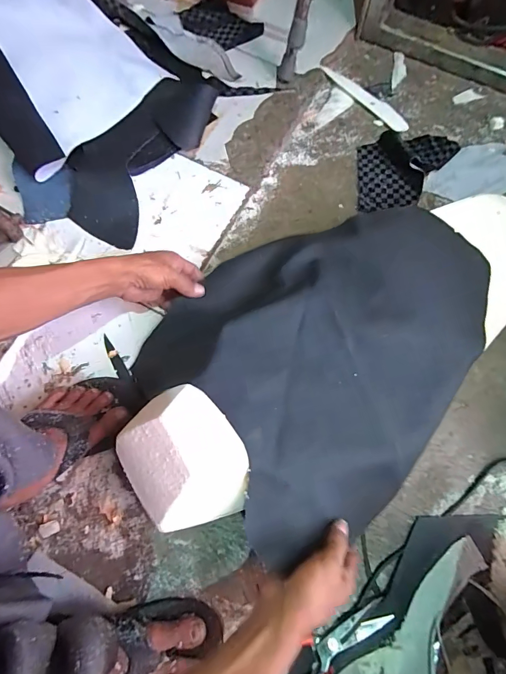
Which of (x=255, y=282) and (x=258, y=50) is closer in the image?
(x=255, y=282)

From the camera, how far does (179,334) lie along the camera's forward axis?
52.7cm

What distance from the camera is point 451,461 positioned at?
561 mm

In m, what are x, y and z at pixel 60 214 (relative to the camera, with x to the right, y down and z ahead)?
(-0.348, -0.222, 0.662)

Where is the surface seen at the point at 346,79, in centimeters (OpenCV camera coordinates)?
(20.1, -55.7, 79.3)

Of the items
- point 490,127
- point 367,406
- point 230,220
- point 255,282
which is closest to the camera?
point 367,406

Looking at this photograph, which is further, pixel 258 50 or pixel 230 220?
pixel 258 50

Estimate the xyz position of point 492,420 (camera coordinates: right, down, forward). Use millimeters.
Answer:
(378, 132, 580)

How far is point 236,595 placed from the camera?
507 millimetres

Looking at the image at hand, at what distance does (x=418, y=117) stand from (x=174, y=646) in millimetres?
1010

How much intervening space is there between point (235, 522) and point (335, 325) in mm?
320

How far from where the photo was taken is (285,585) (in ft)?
1.243

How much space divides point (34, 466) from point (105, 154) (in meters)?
0.557

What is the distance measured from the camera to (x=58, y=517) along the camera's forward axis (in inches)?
21.27

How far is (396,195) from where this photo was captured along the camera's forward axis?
702 millimetres

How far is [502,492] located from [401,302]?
324mm

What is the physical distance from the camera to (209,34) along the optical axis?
31.08 inches

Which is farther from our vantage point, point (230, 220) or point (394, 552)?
point (230, 220)

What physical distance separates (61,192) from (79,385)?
0.359m

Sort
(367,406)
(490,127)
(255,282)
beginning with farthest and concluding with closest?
(490,127)
(255,282)
(367,406)

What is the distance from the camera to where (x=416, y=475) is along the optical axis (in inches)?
21.86

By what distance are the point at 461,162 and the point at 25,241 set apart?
2.717 ft

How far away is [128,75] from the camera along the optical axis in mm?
718
